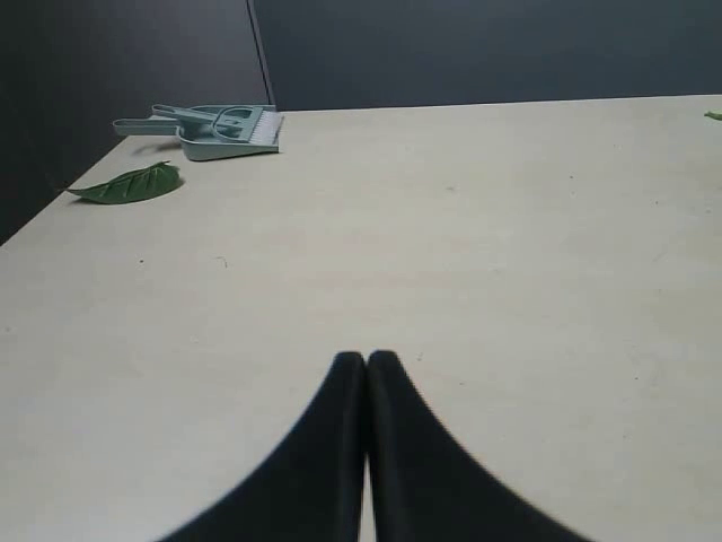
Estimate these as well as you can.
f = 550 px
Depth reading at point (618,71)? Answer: About 34 inches.
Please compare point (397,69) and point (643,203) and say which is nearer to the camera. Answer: That's point (643,203).
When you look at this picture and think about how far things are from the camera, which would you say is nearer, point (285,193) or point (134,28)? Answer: Point (285,193) is closer.
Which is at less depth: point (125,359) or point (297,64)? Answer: Point (125,359) is closer to the camera.
